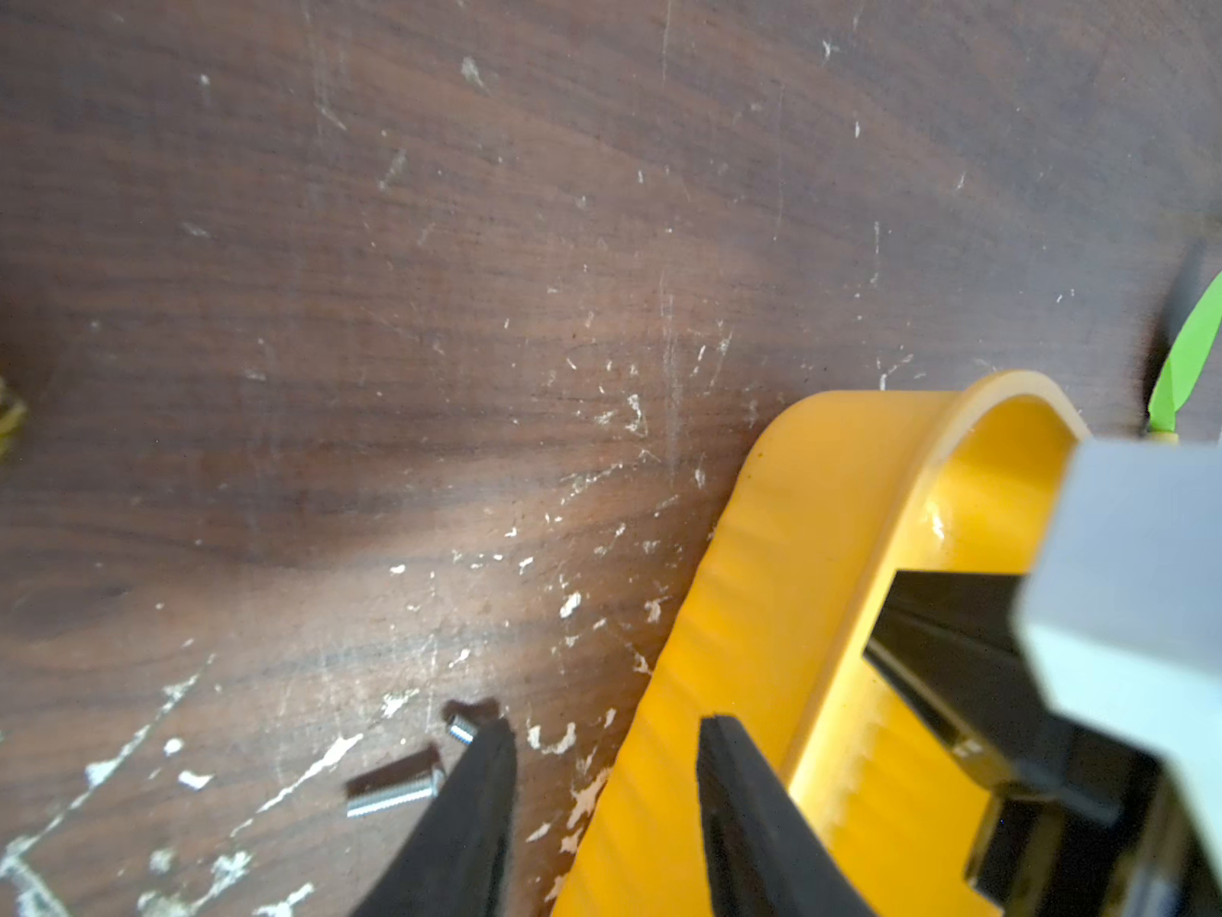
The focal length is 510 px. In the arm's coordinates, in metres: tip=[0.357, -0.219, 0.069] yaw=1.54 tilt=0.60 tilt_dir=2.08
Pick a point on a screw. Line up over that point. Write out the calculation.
Screw: at (379, 797)
Spot straight below the gripper: (500, 617)
Error right in the image ≈ -0.034 m
Error up in the image ≈ -0.038 m
Image right, in the arm's axes = (cos(yaw), sin(yaw)) = (cos(1.54), sin(1.54)) = (0.031, 1.000)
Image up, in the arm's axes = (-sin(yaw), cos(yaw)) = (-1.000, 0.031)
Move = error right × image right + error up × image up = -0.034 × (0.031, 1.000) + (-0.038) × (-1.000, 0.031) = (0.037, -0.035) m
Target = tip + move = (0.357, -0.219) + (0.037, -0.035) = (0.394, -0.254) m
Length of the move = √(0.037² + (-0.035)²) = 0.051 m
Lined up before the move (within 0.02 m)? 0.051 ≥ 0.02, so no
